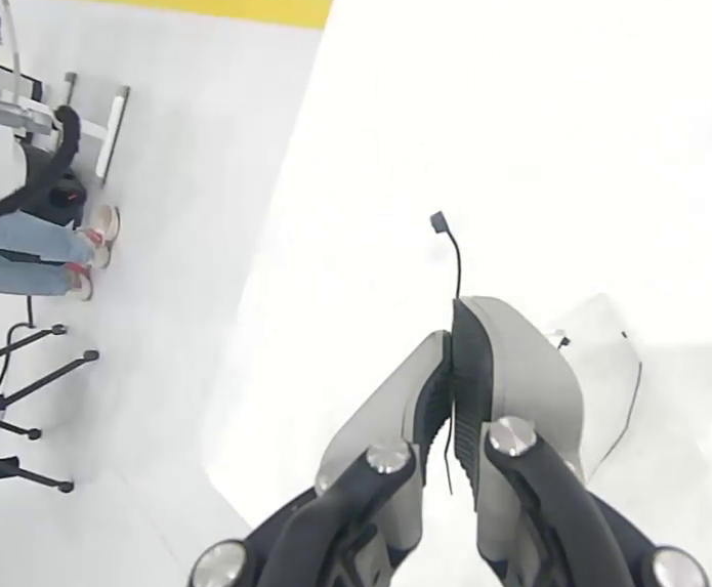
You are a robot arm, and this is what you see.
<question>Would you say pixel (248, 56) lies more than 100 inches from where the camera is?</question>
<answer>no</answer>
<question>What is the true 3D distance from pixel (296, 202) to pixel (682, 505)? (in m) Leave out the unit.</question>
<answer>0.376</answer>
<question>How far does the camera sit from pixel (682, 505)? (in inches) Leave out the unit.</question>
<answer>7.6</answer>
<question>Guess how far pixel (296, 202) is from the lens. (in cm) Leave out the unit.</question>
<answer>44.1</answer>
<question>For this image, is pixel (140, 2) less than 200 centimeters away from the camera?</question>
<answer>no</answer>
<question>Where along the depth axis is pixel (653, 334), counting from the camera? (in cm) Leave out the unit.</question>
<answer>21.7</answer>
